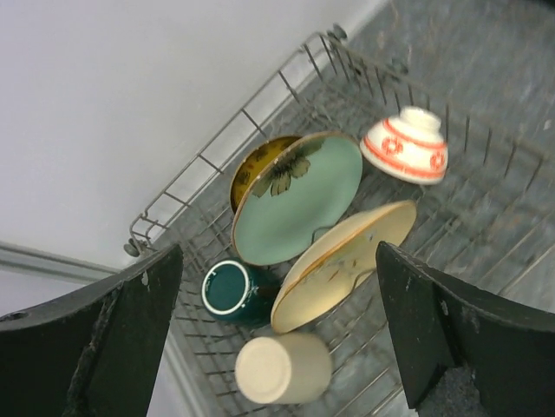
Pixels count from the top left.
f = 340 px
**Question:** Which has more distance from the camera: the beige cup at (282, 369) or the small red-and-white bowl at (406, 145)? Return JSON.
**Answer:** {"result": "small red-and-white bowl"}

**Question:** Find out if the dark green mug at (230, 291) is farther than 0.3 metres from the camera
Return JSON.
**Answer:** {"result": true}

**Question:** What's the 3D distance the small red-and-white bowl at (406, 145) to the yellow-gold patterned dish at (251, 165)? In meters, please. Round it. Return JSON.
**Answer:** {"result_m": 0.20}

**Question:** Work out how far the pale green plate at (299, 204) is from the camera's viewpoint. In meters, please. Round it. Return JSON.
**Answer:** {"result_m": 0.44}

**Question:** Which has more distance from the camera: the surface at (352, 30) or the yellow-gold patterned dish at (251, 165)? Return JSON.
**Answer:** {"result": "surface at (352, 30)"}

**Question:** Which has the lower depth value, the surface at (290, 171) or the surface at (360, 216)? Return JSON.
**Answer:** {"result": "surface at (360, 216)"}

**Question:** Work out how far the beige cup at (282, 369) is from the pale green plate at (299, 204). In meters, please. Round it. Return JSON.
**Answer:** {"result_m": 0.20}

